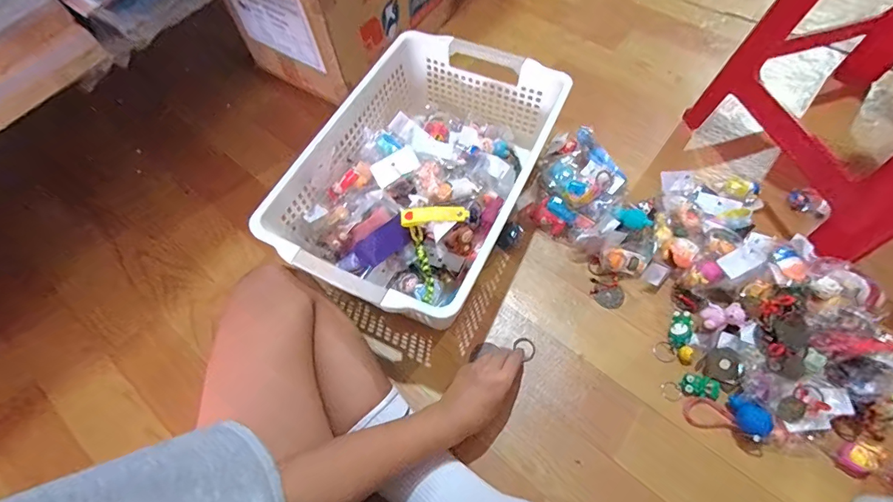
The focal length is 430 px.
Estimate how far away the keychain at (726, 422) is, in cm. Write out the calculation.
Endpoints: (685, 402), (764, 441)
Physical span: about 10.6 cm
Apparent span = sqrt((764 - 685)^2 + (441 - 402)^2) = 88 px
Depth = focal length * physical span / apparent span = 430 * 10.6 / 88 = 51.8 cm
